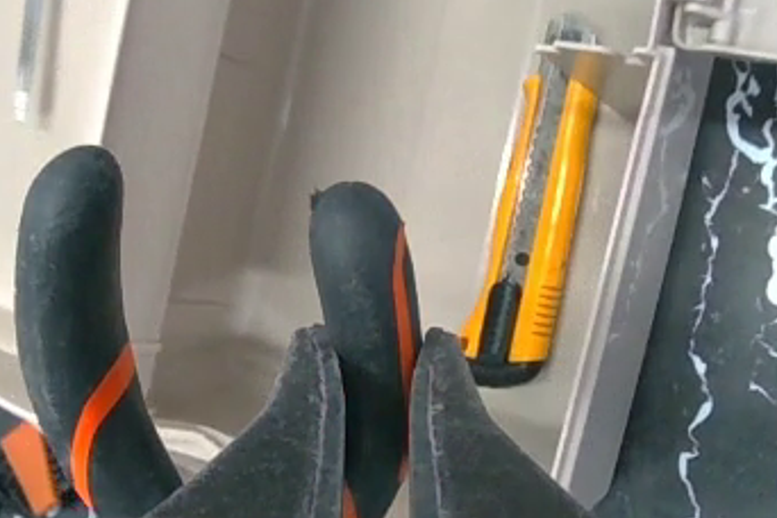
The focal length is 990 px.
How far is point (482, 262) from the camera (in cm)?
40.2
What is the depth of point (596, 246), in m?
0.38
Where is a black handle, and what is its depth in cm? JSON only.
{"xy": [69, 301], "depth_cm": 12.7}
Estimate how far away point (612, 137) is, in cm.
37.8
